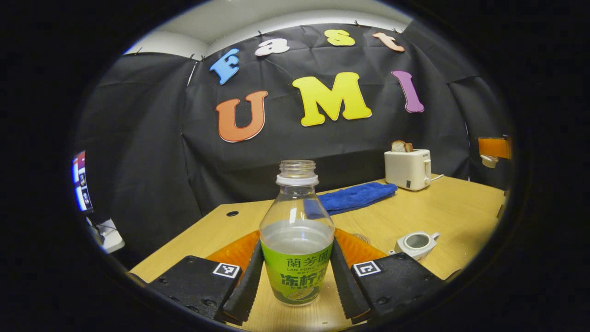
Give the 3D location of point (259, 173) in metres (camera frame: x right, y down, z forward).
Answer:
(-0.160, 0.026, 0.654)

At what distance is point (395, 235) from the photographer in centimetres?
21.9

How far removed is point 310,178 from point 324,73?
2.420 ft

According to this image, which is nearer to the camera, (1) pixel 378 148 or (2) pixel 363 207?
(2) pixel 363 207

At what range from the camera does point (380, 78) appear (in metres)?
0.55

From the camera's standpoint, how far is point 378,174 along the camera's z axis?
62.6 cm

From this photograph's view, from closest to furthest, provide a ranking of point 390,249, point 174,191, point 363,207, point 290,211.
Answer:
1. point 290,211
2. point 390,249
3. point 363,207
4. point 174,191

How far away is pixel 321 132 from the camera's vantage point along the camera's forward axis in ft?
2.02

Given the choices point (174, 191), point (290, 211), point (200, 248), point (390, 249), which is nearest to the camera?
point (290, 211)

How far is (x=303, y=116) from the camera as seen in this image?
62.1cm

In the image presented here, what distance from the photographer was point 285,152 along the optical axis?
0.63 m

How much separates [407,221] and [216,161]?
788 mm

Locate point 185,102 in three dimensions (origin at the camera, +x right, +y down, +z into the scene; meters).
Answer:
(-0.691, -0.470, 0.643)

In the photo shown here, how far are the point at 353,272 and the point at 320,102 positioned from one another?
0.68 metres

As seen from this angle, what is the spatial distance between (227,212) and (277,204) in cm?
52.2

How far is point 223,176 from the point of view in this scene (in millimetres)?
671

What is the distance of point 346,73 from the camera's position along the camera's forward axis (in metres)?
0.57

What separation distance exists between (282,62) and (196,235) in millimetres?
952

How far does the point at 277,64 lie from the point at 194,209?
995 millimetres

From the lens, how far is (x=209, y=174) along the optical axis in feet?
2.24

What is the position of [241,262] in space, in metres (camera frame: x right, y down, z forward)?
(-0.036, 0.073, 0.076)

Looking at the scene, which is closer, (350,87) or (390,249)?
(390,249)

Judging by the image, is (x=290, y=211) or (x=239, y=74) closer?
(x=290, y=211)
